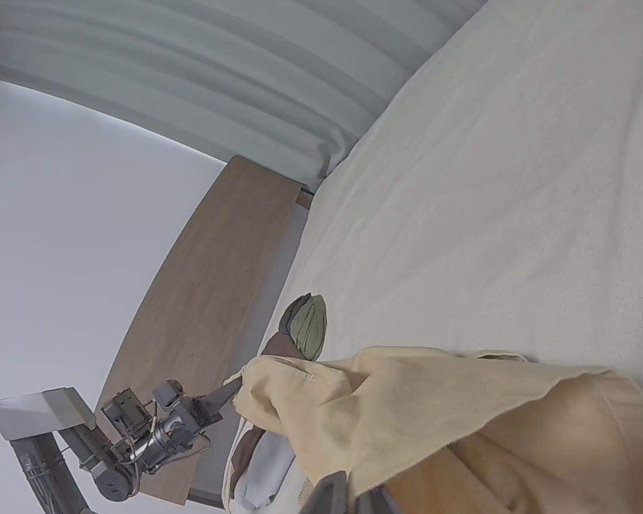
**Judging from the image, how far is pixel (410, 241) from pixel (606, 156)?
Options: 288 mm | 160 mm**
288 mm

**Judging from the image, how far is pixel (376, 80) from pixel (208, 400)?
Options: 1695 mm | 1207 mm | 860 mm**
1207 mm

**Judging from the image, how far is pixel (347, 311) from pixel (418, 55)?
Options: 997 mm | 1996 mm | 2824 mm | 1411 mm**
997 mm

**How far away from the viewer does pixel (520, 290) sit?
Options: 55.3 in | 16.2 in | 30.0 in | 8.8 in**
8.8 in

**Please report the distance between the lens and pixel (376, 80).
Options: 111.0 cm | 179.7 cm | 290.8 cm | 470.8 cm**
111.0 cm

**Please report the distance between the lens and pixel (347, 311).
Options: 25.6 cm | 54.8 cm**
54.8 cm

